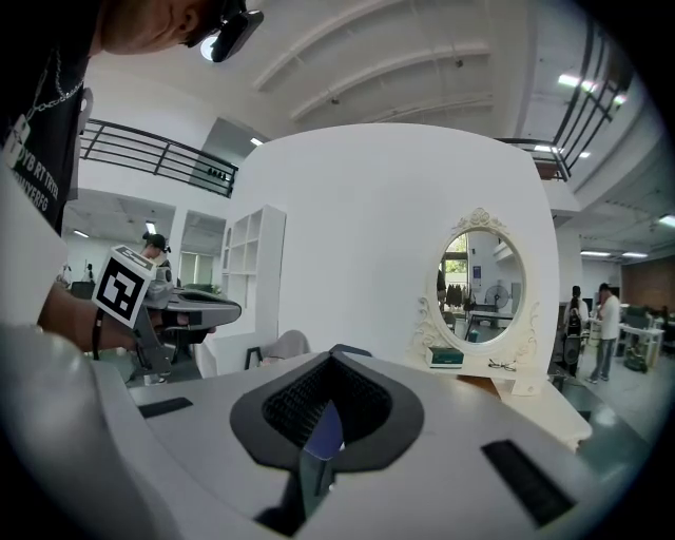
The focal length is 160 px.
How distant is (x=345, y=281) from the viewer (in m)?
1.081

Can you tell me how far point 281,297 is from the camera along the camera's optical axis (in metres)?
1.452

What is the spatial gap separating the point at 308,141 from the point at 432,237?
171.4 cm

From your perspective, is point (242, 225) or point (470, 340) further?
point (242, 225)

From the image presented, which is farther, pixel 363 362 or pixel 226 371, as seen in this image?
pixel 226 371

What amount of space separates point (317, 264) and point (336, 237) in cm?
25.4

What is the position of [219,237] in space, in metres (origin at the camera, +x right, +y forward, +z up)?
(-2.736, 3.304, 0.834)

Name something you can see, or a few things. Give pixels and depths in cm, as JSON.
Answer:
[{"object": "curved white wall", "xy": [359, 232], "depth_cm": 105.5}]

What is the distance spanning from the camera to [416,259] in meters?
0.834

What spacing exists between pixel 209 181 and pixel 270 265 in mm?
3146

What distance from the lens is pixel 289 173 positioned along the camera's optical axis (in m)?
1.614

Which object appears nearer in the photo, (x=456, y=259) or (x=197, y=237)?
(x=456, y=259)

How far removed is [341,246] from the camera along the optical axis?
112.6cm

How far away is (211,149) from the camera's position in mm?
2560

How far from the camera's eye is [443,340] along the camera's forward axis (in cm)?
68.2

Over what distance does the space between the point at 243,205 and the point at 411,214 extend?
2493 millimetres

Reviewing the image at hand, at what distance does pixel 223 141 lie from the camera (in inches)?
104.00

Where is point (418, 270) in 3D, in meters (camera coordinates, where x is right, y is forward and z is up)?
(0.470, 0.825, 0.011)
